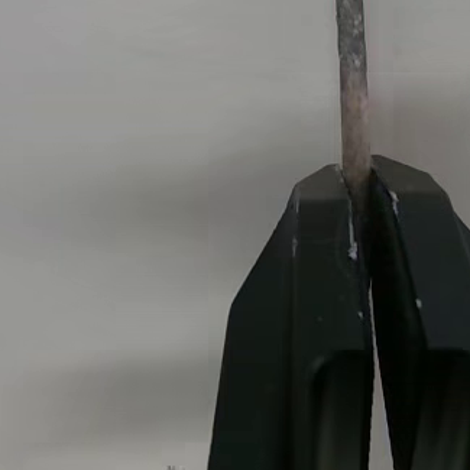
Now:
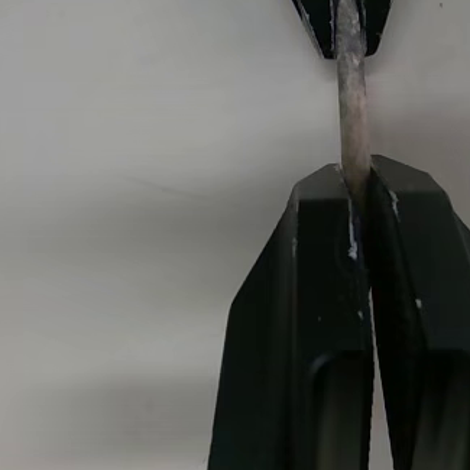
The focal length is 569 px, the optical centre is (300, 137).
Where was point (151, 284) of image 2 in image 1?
[127, 140]
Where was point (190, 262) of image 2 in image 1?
[164, 118]
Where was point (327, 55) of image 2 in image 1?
moved
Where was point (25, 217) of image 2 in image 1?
[3, 81]
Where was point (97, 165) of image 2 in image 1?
[73, 30]
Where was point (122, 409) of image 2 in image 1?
[101, 258]
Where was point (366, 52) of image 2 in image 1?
moved
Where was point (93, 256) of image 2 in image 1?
[70, 116]
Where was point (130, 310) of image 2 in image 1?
[108, 165]
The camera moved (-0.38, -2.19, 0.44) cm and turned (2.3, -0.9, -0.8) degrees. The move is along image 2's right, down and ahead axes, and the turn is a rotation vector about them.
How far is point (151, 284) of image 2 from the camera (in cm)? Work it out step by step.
Same point in image 1: (127, 140)
Lens distortion: small
With the camera's turn undone = (127, 140) rotated by (-2.3, 0.9, 0.8) degrees = (136, 160)
Parallax in y = 160 - 284 = -124 px
Pixels from centre = 160 - 137 = 23 px
Depth = (focal length · move down - pixels from centre · move ahead) / parallax = (569 · (-2.19) - 23 · 0.44) / (-124) = (-1246.11 - 10.12) / (-124) = -1256.23 / (-124) = 10.1 cm
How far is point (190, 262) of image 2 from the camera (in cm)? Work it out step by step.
Same point in image 1: (164, 118)
Lens distortion: small
With the camera's turn undone = (164, 118) rotated by (-2.3, 0.9, 0.8) degrees = (174, 139)
Parallax in y = 139 - 262 = -123 px
Pixels from centre = 139 - 137 = 2 px
Depth = (focal length · move down - pixels from centre · move ahead) / parallax = (569 · (-2.19) - 2 · 0.44) / (-123) = (-1246.11 - 0.88) / (-123) = -1246.99 / (-123) = 10.1 cm
